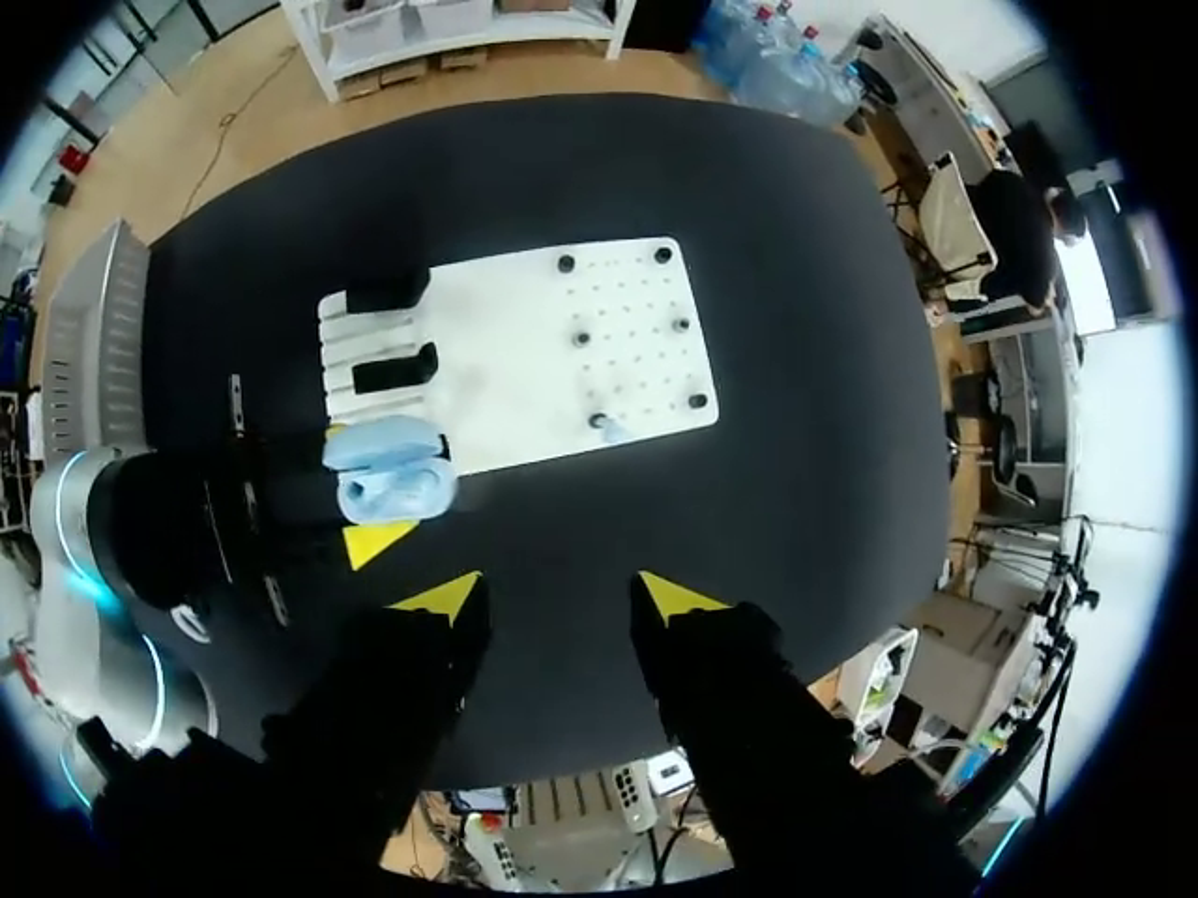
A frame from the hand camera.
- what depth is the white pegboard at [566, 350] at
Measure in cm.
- 28.1 cm
